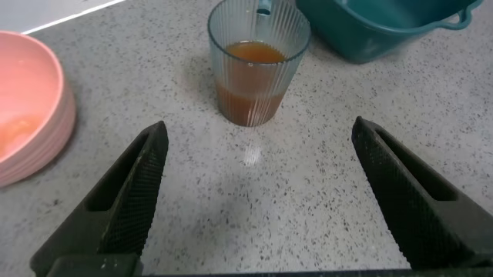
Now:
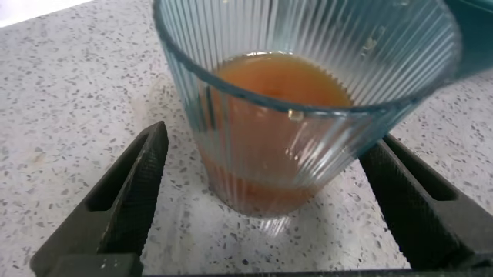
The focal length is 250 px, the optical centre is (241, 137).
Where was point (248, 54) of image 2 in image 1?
[241, 41]
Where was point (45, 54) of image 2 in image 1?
[117, 33]
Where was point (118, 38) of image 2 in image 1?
[160, 24]
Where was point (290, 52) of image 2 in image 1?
[262, 41]
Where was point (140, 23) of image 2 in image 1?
[174, 14]
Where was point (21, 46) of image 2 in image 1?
[101, 27]
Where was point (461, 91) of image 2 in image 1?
[373, 67]
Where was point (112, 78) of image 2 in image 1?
[160, 50]
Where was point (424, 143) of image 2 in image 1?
[341, 96]
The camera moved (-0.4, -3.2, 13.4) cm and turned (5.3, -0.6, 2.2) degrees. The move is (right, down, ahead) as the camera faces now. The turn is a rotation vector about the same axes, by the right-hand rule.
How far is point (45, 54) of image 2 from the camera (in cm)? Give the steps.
Match in image 1: (117, 33)
Lens distortion: small
With the camera's turn undone = (117, 33) rotated by (-5.3, 0.6, -2.2) degrees = (121, 64)
Parallax in x = 121 - 45 = 76 px
Pixels from centre = 121 - 241 = -120 px
Depth = (focal length · move right - pixels from centre · move ahead) / parallax = (250 · (-0.4) - (-120) · 13.4) / 76 = (-100 - (-1608)) / 76 = 1508 / 76 = 19.8 cm
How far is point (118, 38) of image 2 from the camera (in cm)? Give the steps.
Match in image 1: (160, 24)
Lens distortion: small
With the camera's turn undone = (160, 24) rotated by (-5.3, 0.6, -2.2) degrees = (162, 54)
Parallax in x = 162 - 118 = 44 px
Pixels from centre = 162 - 241 = -79 px
Depth = (focal length · move right - pixels from centre · move ahead) / parallax = (250 · (-0.4) - (-79) · 13.4) / 44 = (-100 - (-1058.6)) / 44 = 958.6 / 44 = 21.8 cm
